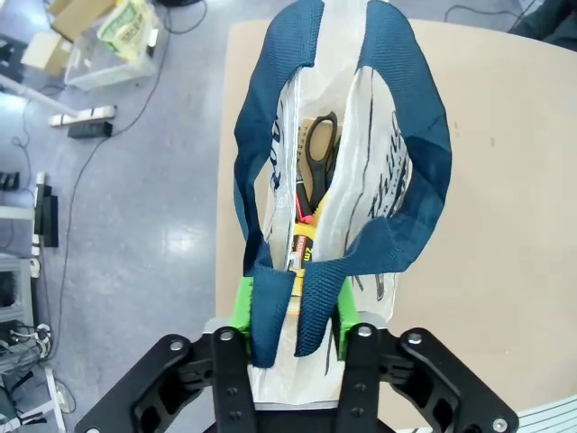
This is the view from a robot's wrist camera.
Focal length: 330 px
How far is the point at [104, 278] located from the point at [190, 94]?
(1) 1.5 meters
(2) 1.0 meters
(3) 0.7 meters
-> 2
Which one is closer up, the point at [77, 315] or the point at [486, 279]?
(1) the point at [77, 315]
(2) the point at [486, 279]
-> 2
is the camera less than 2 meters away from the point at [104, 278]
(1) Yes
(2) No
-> 1
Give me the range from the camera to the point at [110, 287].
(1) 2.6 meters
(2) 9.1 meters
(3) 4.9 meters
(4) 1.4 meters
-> 4
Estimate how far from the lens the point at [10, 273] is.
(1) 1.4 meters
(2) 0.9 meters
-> 1
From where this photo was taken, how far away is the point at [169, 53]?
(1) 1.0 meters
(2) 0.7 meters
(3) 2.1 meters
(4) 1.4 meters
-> 4
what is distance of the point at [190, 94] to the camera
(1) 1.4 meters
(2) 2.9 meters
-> 1
